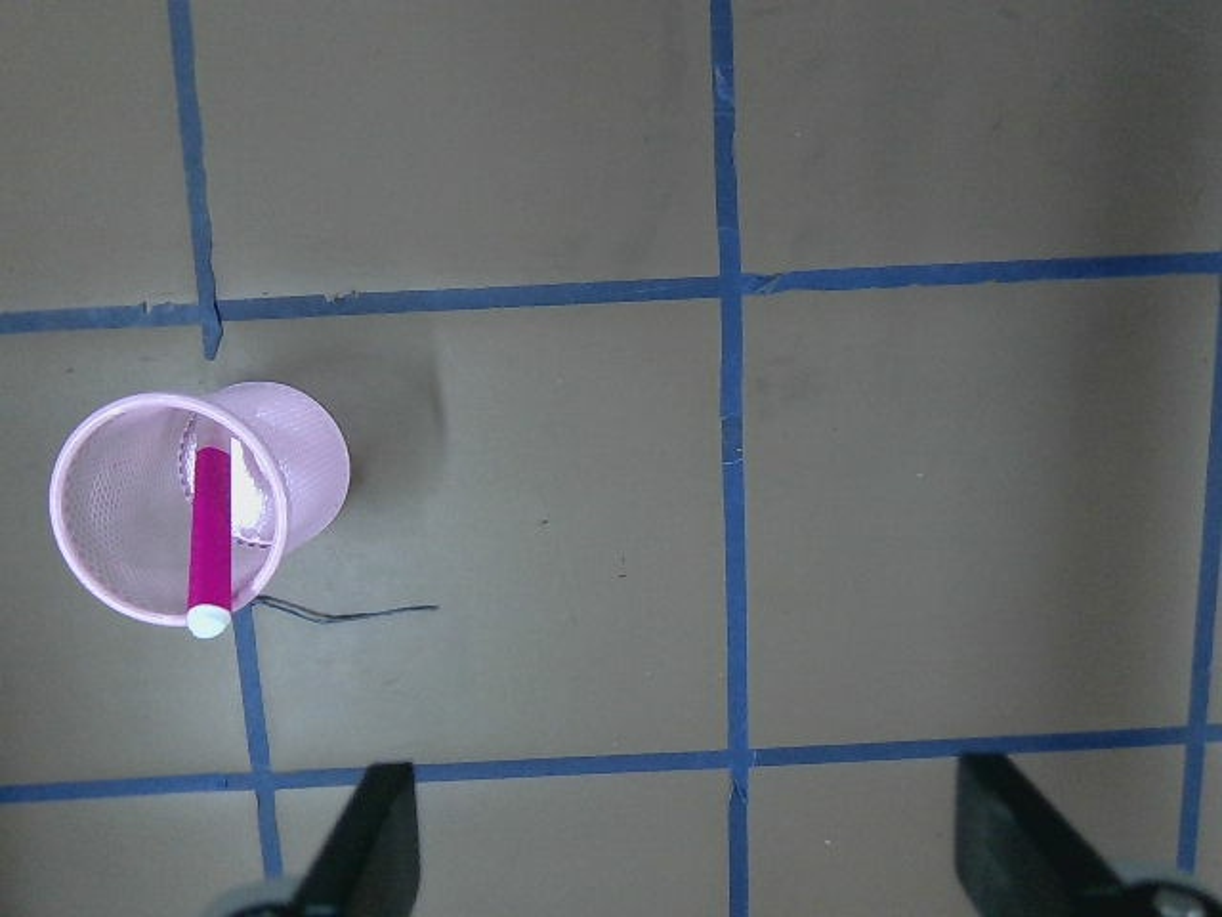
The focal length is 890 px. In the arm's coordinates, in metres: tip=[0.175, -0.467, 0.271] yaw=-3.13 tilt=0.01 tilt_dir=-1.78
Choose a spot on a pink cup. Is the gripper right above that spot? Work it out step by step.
Pink cup: pixel (125, 467)
Spot straight below the gripper: (639, 517)
Offset right in the image ≈ -0.214 m
Offset up in the image ≈ 0.037 m
Image right, in the arm's axes = (cos(yaw), sin(yaw)) = (cos(-3.13), sin(-3.13)) = (-1.000, -0.012)
Image up, in the arm's axes = (-sin(yaw), cos(yaw)) = (0.012, -1.000)
Move = offset right · image right + offset up · image up = -0.214 · (-1.000, -0.012) + 0.037 · (0.012, -1.000) = (0.214, -0.034) m
Goal = tip + move = (0.175, -0.467) + (0.214, -0.034) = (0.389, -0.501) m
Distance to move = √(0.214² + (-0.034)²) = 0.217 m
Lined up (within 0.02 m)? 0.217 ≥ 0.02, so no
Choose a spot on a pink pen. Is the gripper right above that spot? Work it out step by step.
Pink pen: pixel (210, 587)
Spot straight below the gripper: (639, 517)
Offset right in the image ≈ -0.164 m
Offset up in the image ≈ -0.005 m
Image right, in the arm's axes = (cos(yaw), sin(yaw)) = (cos(-3.13), sin(-3.13)) = (-1.000, -0.012)
Image up, in the arm's axes = (-sin(yaw), cos(yaw)) = (0.012, -1.000)
Move = offset right · image right + offset up · image up = -0.164 · (-1.000, -0.012) + (-0.005) · (0.012, -1.000) = (0.164, 0.007) m
Goal = tip + move = (0.175, -0.467) + (0.164, 0.007) = (0.339, -0.460) m
Distance to move = √(0.164² + 0.007²) = 0.164 m
Lined up (within 0.02 m)? 0.164 ≥ 0.02, so no
